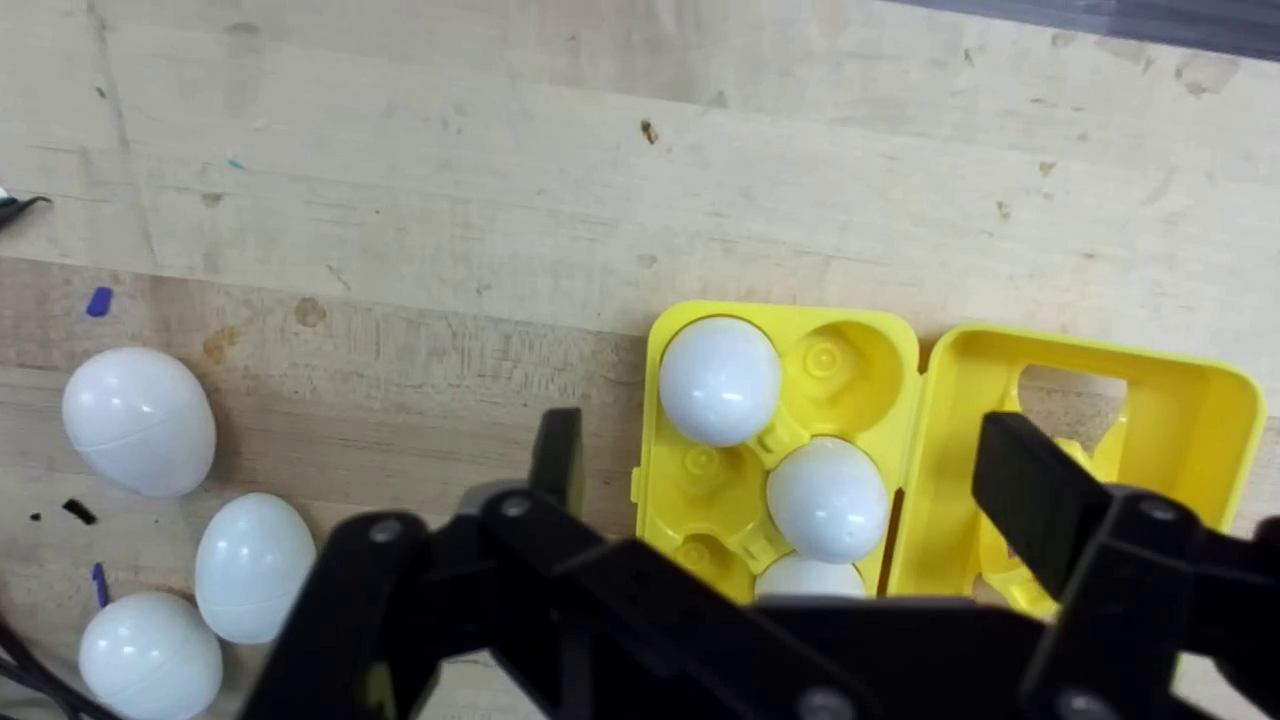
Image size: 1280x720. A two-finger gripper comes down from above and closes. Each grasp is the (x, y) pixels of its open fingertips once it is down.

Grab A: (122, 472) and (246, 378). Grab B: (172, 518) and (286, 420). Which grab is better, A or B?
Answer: A

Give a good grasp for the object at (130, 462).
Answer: [[105, 326], [192, 500]]

